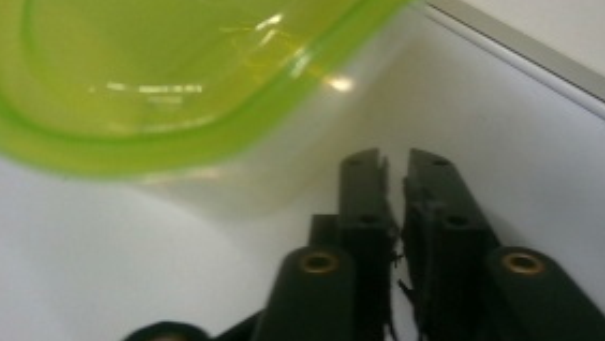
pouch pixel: not in this picture
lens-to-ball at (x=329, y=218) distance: not in view
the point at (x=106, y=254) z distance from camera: 14.1 cm
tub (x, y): (x=159, y=41)
